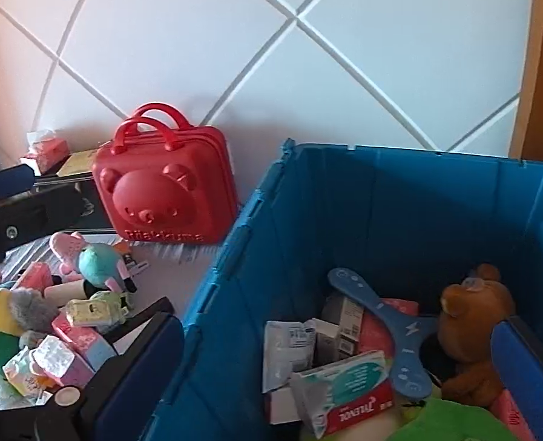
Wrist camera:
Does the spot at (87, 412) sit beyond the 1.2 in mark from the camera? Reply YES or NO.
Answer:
YES
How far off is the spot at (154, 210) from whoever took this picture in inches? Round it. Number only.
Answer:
29
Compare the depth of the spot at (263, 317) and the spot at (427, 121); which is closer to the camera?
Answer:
spot at (263, 317)
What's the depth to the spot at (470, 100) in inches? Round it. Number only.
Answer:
25
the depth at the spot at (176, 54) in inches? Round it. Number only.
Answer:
28
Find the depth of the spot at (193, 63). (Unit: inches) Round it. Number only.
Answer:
28
